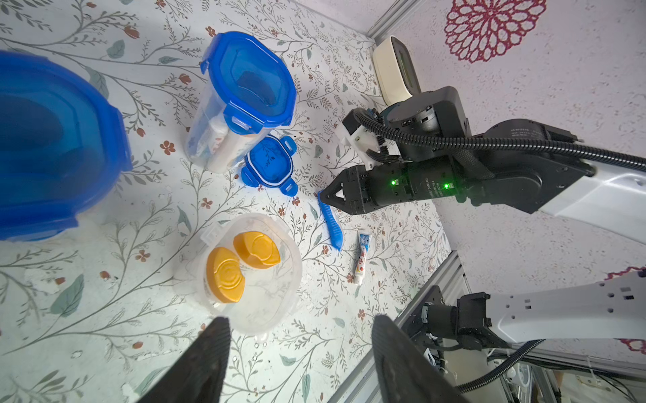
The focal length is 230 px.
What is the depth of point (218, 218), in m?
0.29
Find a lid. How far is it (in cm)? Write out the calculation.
Location: (66, 150)
Opposite edges: (65, 69), (65, 228)
Size in pixels = 228 - 69 = 159 px
Real size ~ 8.7 cm
Distance = focal length * real size / size in pixels = 230 * 8.7 / 159 = 12.6 cm
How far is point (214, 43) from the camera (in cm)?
19.4
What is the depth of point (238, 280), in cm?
17.3
